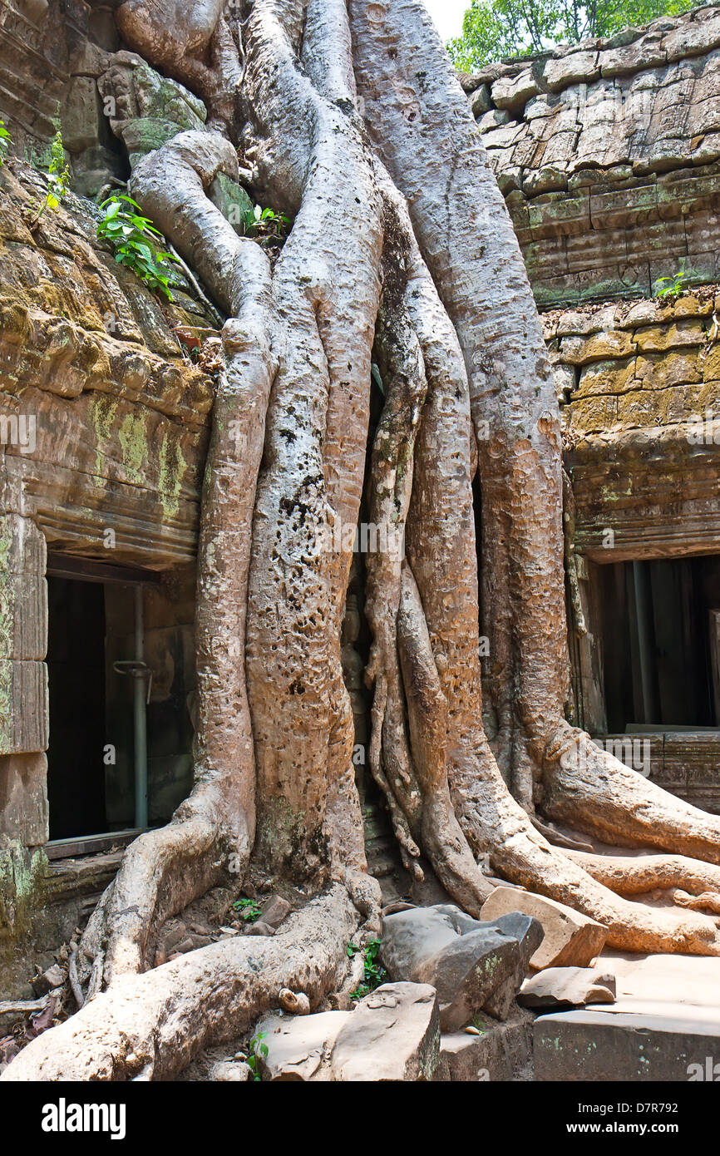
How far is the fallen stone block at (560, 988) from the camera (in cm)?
323.4
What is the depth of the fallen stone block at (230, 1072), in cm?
254.9
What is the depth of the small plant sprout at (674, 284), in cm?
623.4
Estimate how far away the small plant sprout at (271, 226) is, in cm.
494.5
